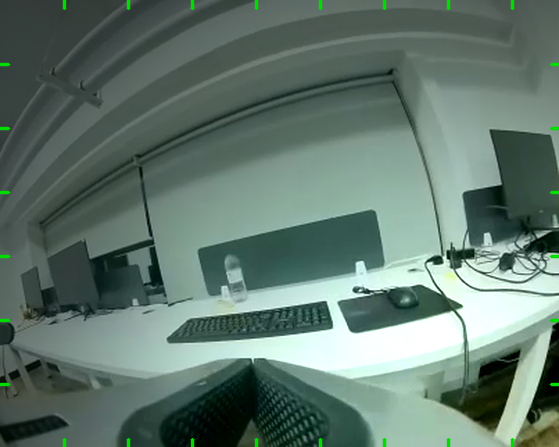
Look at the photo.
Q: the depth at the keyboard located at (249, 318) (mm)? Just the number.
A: 526
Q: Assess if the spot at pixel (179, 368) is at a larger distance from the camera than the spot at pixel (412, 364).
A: yes
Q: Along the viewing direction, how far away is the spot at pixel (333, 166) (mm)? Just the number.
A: 1132
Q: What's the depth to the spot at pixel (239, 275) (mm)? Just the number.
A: 795
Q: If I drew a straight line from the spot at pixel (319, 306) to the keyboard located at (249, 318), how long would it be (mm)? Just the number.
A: 191
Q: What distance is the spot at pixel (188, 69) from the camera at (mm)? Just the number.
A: 993
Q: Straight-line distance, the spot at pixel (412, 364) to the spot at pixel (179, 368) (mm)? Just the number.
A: 430
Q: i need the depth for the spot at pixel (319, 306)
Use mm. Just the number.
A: 527
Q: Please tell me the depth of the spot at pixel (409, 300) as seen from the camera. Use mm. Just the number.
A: 430
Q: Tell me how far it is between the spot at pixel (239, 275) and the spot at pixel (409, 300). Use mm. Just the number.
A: 592
